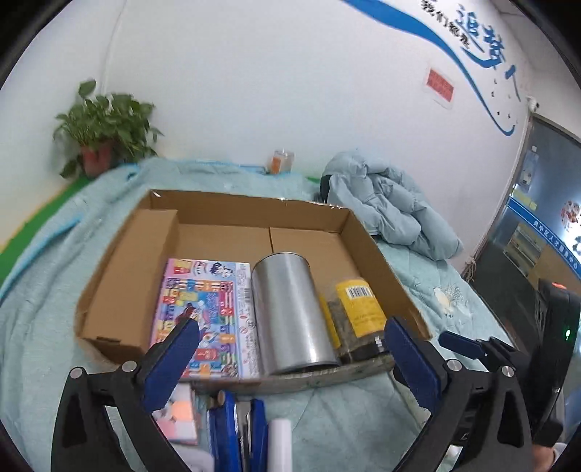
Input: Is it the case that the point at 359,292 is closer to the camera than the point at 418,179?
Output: yes
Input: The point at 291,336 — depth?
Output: approx. 21.9 cm
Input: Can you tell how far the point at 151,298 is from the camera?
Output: approx. 22.7 cm
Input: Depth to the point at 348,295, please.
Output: approx. 27.4 cm
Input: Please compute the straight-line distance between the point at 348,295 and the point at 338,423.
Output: approx. 16.6 cm
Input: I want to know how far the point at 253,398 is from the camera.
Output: approx. 21.2 cm
